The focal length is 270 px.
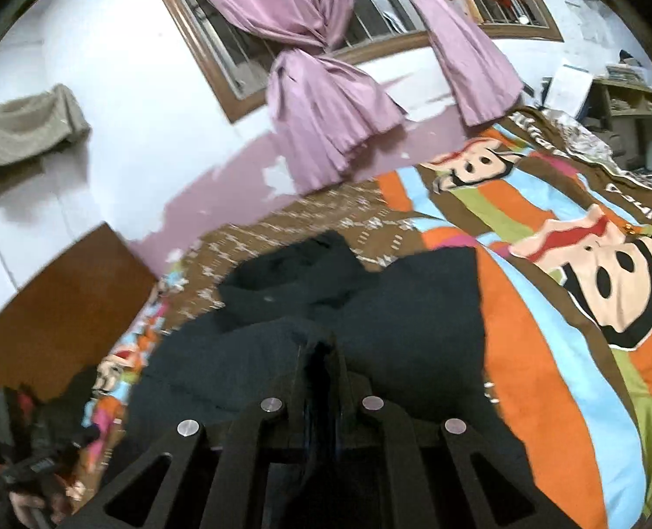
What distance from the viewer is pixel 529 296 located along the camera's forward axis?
229mm

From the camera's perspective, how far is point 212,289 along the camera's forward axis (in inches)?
23.67

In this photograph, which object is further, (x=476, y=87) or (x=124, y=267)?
(x=124, y=267)

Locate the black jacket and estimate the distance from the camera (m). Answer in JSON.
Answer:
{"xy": [367, 312], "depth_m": 0.289}

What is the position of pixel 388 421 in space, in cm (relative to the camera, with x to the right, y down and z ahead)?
(1.8, 4.5, 6.6)

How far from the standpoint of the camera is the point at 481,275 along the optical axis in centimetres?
28.6

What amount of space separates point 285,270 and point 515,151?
2.706 feet

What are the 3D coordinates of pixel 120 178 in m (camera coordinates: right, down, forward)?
(-1.041, -0.467, 1.018)

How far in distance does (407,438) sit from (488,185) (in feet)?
2.440

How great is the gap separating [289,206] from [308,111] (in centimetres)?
37.1

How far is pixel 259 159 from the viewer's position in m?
1.027

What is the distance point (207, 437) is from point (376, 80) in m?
1.119

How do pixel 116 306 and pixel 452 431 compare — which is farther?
pixel 116 306

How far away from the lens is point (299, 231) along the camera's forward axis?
81.0 centimetres

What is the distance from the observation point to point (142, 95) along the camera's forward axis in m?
0.827

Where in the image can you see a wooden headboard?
(62, 307)

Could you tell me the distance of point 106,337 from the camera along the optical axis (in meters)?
0.841

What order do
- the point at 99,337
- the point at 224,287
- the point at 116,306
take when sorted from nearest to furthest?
1. the point at 224,287
2. the point at 99,337
3. the point at 116,306

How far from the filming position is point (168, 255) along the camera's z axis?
125.4 centimetres
